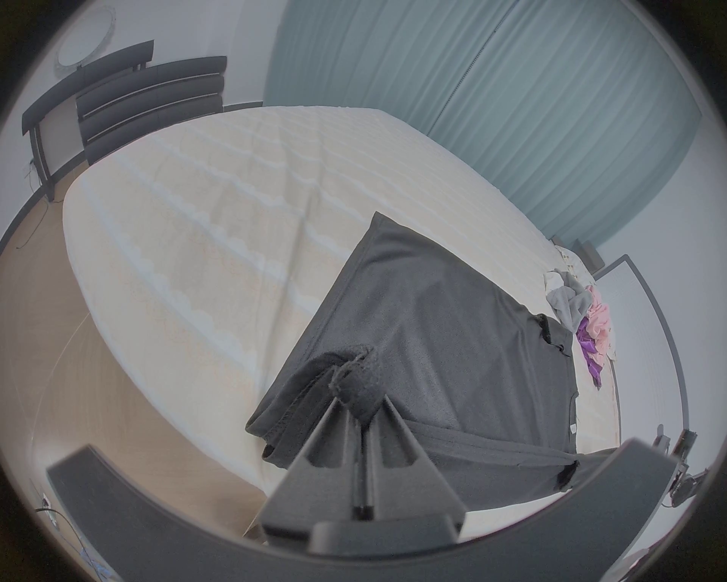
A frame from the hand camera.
What depth would a depth sensor at the camera report for the surface at (481,434)? (Unit: millimetres) Leave out the unit.
156
What's the distance from my viewpoint to the surface at (420,253)? (Unit: millimetres) Leave out the unit.
268
distance camera the surface at (475,165)
(Unit: millimetres) Leave out the unit.
1144
Depth reading at the surface at (238,186)? (Unit: millimetres) Leave out the unit.
214
What's the z-distance of the surface at (503,202) from the camera? (Unit: millimetres) Leave out the unit.
839
